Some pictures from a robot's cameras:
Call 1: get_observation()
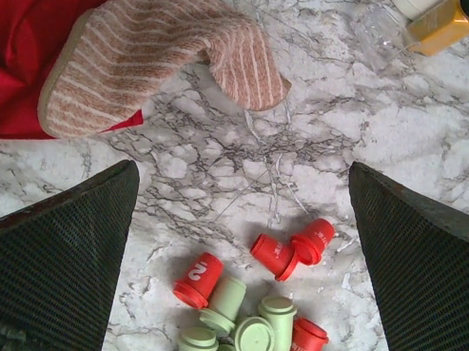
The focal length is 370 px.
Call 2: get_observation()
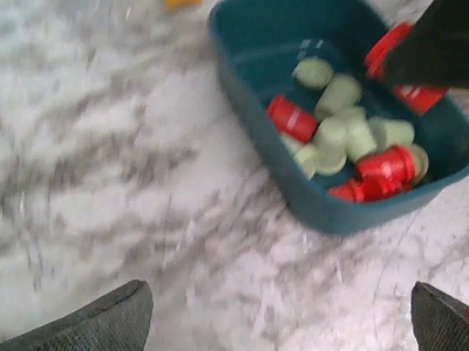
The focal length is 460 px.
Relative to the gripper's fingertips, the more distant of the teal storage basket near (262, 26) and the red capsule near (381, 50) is the teal storage basket.
